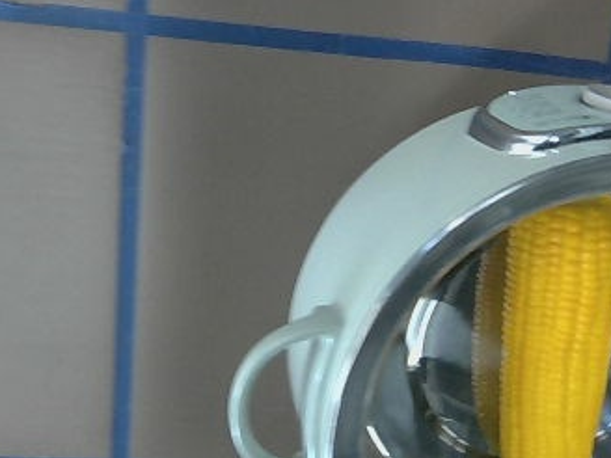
<question>Guess how far the point at 366,123 is from the lens. No need to be exact. Tell me briefly.</question>
<answer>43 cm, roughly.</answer>
<question>How much distance separates the camera from the point at 4,179? No need to be exact. Tell me briefly.</question>
<answer>That's 42 cm.</answer>
<question>How far apart are the point at 125,4 and the point at 4,179 in real space, point to point? No need to be exact. Tell me briefly.</question>
<answer>It's about 10 cm.</answer>
<question>Estimate how far from the lens the point at 576,79 is. No need to be exact. Tell me briefly.</question>
<answer>43 cm or so.</answer>
